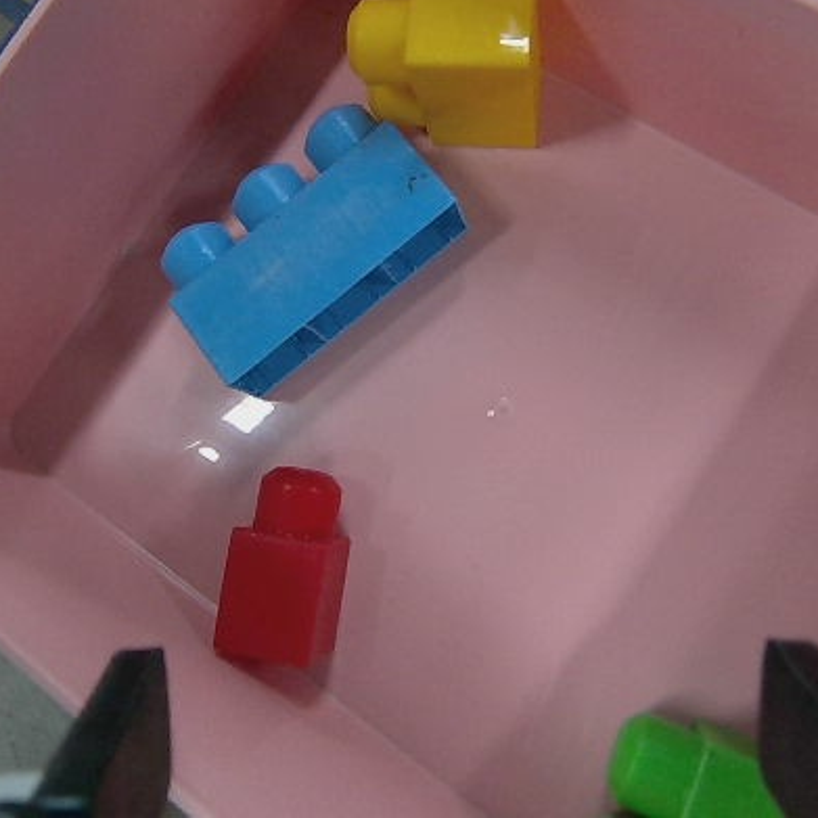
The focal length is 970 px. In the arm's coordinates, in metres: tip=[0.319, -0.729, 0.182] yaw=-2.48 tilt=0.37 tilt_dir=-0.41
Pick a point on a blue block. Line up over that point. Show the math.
Blue block: pixel (329, 247)
Spot straight below the gripper: (520, 596)
Error right in the image ~ -0.054 m
Error up in the image ~ 0.112 m
Image right, in the arm's axes = (cos(yaw), sin(yaw)) = (cos(-2.48), sin(-2.48)) = (-0.789, -0.614)
Image up, in the arm's axes = (-sin(yaw), cos(yaw)) = (0.614, -0.789)
Move = error right * image right + error up * image up = -0.054 * (-0.789, -0.614) + 0.112 * (0.614, -0.789) = (0.111, -0.055) m
Target = tip + move = (0.319, -0.729) + (0.111, -0.055) = (0.430, -0.784) m
Distance to move = sqrt(0.111**2 + (-0.055)**2) = 0.124 m
Lined up before the move (within 0.02 m)? 0.124 >= 0.02, so no
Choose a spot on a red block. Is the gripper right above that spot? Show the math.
Red block: pixel (283, 586)
Spot straight below the gripper: (520, 596)
Error right in the image ~ -0.071 m
Error up in the image ~ 0.006 m
Image right, in the arm's axes = (cos(yaw), sin(yaw)) = (cos(-2.48), sin(-2.48)) = (-0.789, -0.614)
Image up, in the arm's axes = (-sin(yaw), cos(yaw)) = (0.614, -0.789)
Move = error right * image right + error up * image up = -0.071 * (-0.789, -0.614) + 0.006 * (0.614, -0.789) = (0.060, 0.039) m
Target = tip + move = (0.319, -0.729) + (0.060, 0.039) = (0.379, -0.690) m
Distance to move = sqrt(0.060**2 + 0.039**2) = 0.072 m
Lined up (within 0.02 m)? 0.072 >= 0.02, so no
